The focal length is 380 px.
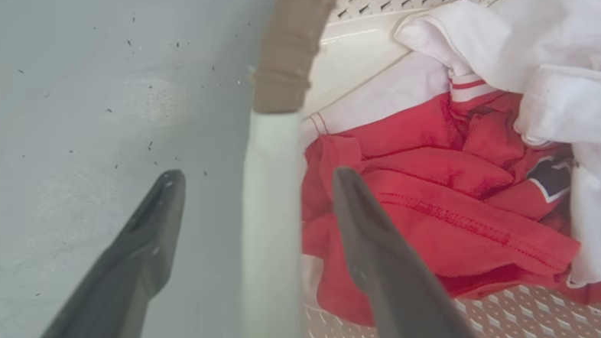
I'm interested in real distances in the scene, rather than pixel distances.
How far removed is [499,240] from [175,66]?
0.199 m

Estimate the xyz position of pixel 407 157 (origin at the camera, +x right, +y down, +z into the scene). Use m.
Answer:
(0.059, -0.007, 0.216)

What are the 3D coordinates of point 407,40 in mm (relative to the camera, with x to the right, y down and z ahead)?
(63, -77, 225)

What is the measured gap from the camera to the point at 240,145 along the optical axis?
0.718ft

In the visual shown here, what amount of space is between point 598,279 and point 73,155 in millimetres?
296

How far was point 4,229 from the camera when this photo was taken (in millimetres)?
204

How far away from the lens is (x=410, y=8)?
216 mm

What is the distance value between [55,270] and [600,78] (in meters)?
0.309

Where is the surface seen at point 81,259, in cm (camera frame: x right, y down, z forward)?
(-13.1, 5.5, 21.5)

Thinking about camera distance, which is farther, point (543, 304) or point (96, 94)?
point (543, 304)

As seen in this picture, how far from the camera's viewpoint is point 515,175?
0.215 metres

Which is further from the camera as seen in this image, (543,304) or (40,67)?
(543,304)

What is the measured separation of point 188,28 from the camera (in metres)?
0.205

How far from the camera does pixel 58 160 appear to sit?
20.5cm

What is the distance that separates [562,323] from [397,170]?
0.152 metres

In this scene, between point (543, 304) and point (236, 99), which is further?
point (543, 304)

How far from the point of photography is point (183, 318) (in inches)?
9.27

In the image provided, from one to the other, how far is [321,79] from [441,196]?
95 mm

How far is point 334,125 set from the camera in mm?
225

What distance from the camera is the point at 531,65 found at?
0.199m

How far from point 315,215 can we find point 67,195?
0.146 metres
